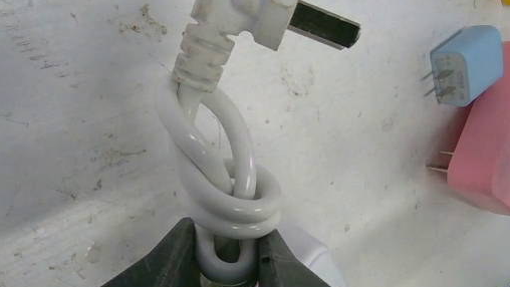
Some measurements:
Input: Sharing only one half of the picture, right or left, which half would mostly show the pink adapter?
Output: Right
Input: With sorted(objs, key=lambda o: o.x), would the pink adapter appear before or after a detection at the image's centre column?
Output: After
